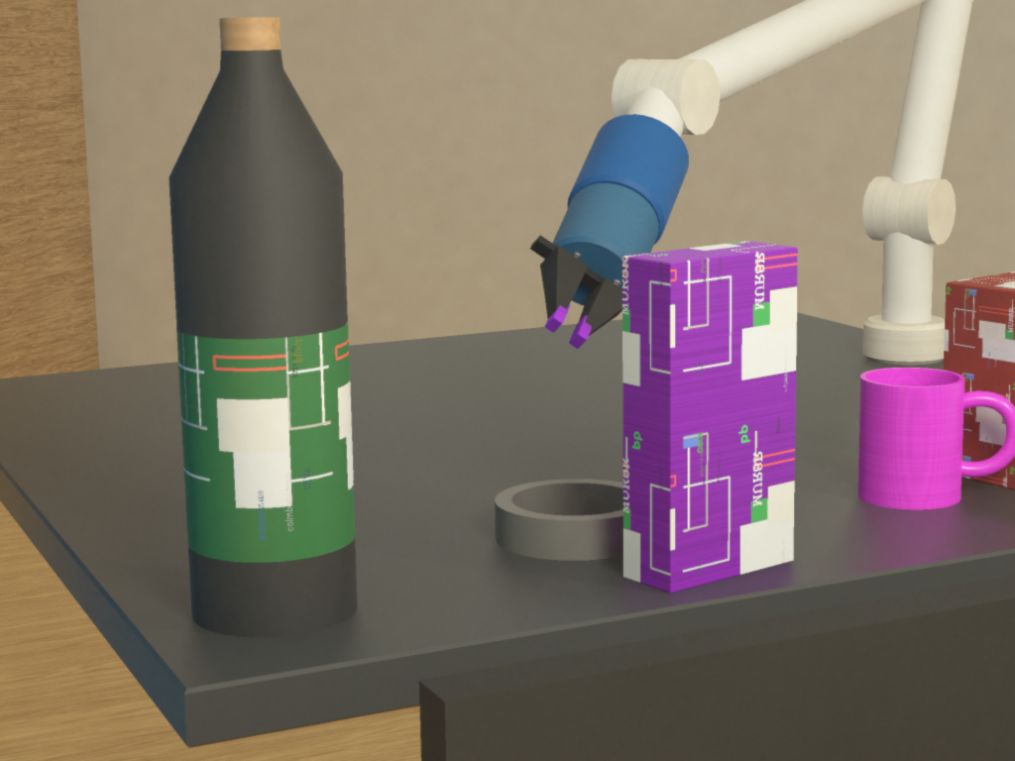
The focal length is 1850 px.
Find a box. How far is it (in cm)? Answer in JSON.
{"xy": [708, 412], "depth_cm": 100.1}
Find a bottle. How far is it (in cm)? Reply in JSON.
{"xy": [263, 353], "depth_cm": 91.7}
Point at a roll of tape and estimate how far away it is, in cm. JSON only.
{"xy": [562, 530], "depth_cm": 106.5}
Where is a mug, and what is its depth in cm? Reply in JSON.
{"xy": [921, 437], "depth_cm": 115.4}
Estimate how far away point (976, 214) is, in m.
4.496
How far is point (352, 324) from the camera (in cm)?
510.8
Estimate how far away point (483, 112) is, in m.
4.864
